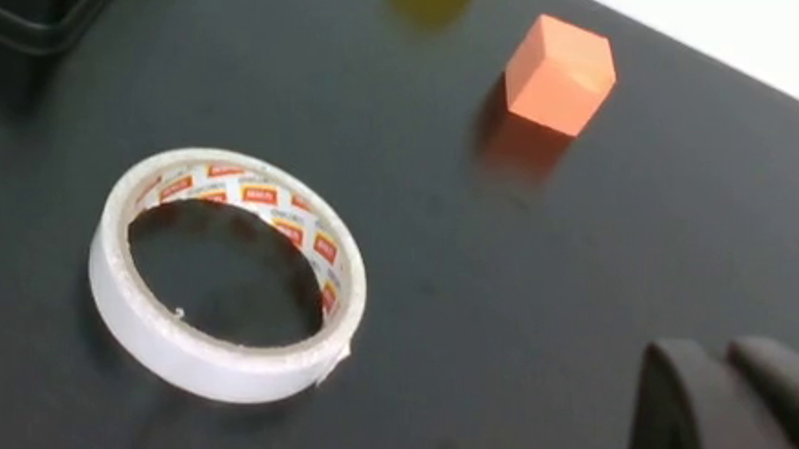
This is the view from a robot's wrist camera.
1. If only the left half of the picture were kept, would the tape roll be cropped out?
no
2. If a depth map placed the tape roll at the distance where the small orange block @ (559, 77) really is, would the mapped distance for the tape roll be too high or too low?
too high
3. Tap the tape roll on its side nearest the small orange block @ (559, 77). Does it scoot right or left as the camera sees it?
left
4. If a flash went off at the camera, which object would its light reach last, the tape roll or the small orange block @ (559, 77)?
the small orange block
